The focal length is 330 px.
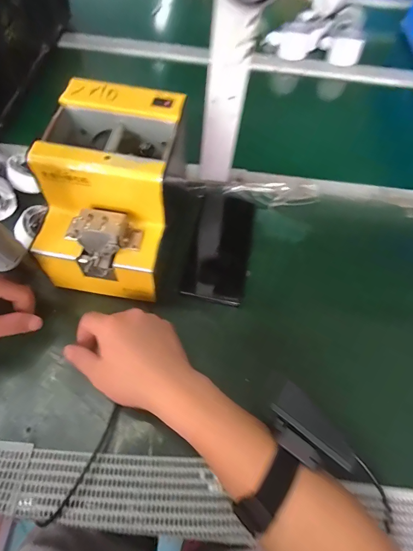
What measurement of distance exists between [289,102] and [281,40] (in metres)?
0.113

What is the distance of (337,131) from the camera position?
2.352ft

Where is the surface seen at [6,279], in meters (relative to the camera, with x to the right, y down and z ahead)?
(-0.193, 0.004, 0.319)

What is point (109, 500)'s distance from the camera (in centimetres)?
29.0

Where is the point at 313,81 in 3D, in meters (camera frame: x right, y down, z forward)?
(0.230, -0.419, 0.726)

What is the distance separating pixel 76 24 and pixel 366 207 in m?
0.999

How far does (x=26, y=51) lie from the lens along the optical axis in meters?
0.576

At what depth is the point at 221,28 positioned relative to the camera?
12.29 inches

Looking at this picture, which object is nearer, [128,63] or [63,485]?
[63,485]

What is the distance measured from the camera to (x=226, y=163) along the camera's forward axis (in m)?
0.453

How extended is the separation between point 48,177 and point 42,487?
0.281 m

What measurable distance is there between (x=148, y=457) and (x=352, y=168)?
2.210ft

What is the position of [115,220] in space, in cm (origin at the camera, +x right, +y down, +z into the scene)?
(-8.8, -5.3, 31.8)

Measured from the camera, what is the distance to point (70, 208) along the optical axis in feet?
1.119

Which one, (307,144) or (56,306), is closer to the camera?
(56,306)

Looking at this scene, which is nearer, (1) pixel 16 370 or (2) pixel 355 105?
(1) pixel 16 370

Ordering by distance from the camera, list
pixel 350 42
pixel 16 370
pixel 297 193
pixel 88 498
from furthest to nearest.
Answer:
1. pixel 350 42
2. pixel 297 193
3. pixel 16 370
4. pixel 88 498

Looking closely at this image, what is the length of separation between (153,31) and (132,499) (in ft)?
4.112

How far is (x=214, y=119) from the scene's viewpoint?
15.62 inches

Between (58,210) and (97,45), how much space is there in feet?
2.175

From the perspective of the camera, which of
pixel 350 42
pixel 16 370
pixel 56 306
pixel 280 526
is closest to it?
pixel 280 526

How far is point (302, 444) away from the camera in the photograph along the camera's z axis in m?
0.249

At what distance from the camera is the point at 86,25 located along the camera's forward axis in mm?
973
